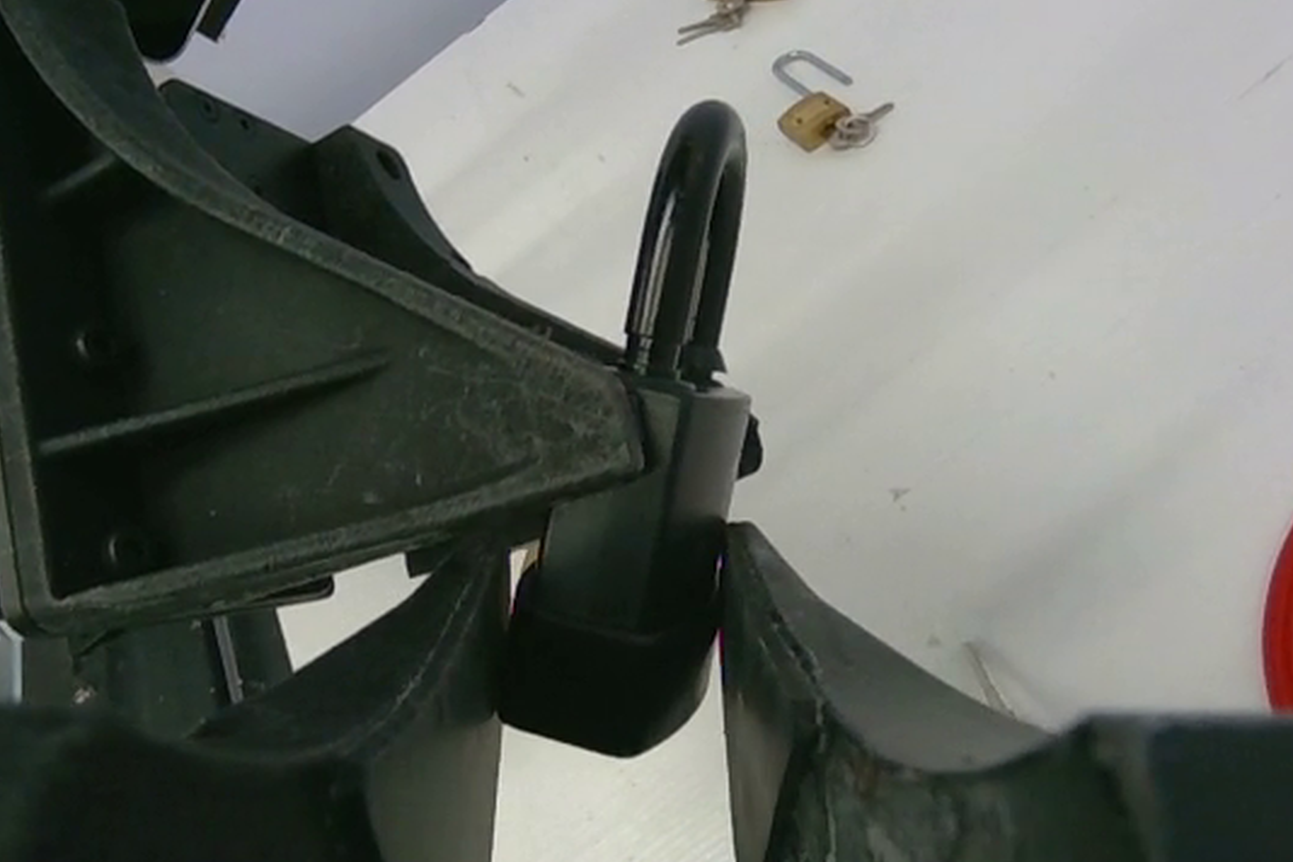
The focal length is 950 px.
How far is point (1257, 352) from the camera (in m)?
0.332
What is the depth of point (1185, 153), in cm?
39.1
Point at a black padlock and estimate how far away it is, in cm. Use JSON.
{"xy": [616, 618], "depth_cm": 12.1}
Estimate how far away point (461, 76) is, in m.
0.710
